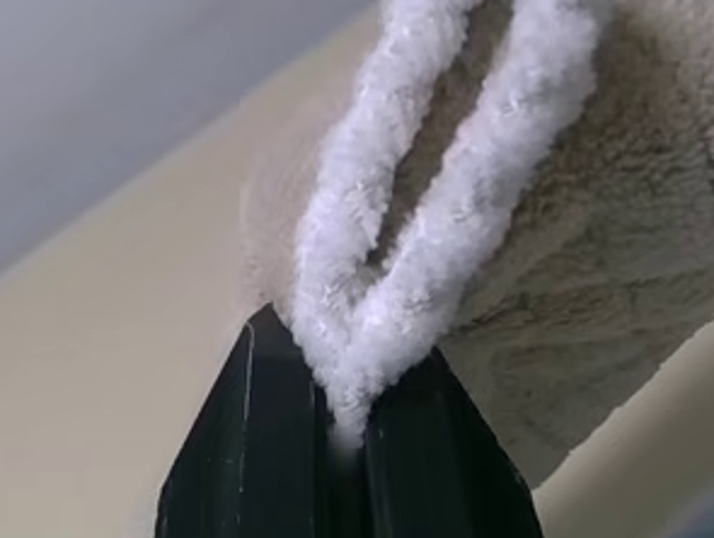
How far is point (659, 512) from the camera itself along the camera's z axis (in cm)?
29.2

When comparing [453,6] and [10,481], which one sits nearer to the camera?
[453,6]

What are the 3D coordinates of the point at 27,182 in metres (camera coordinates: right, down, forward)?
(-0.432, -0.112, 1.214)

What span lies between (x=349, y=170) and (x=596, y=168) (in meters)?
0.035

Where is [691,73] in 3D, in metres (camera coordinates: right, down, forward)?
(0.041, -0.024, 0.123)

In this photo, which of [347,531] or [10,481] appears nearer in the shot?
[347,531]

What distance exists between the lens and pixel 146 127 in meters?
1.186

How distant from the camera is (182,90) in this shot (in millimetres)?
1164

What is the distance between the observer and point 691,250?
0.425 feet

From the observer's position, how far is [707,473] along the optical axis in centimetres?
29.3

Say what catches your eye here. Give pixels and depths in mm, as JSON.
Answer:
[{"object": "towel", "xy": [664, 192], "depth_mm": 124}]

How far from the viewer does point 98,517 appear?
0.468 metres

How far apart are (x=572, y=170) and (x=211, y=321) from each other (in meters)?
0.477

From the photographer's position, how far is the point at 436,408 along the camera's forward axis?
0.321 feet

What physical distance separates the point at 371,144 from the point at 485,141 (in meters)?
0.012

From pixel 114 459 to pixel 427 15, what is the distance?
0.449m

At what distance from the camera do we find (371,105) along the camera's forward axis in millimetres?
103
